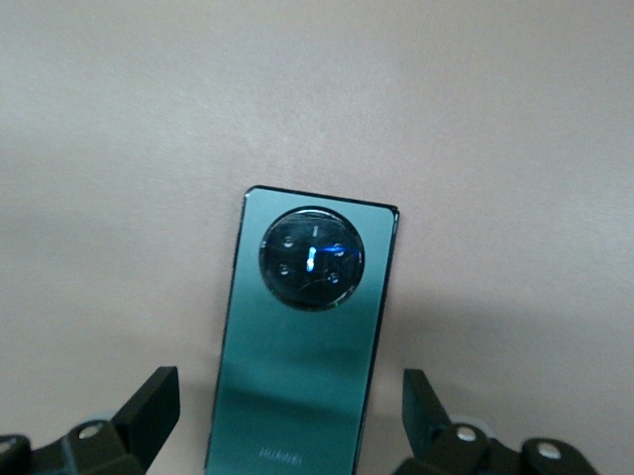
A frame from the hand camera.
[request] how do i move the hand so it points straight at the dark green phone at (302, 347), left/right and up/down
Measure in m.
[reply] Move 0.003 m to the right and 0.009 m up.
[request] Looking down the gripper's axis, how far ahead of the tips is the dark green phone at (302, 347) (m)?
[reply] Still 0.011 m.
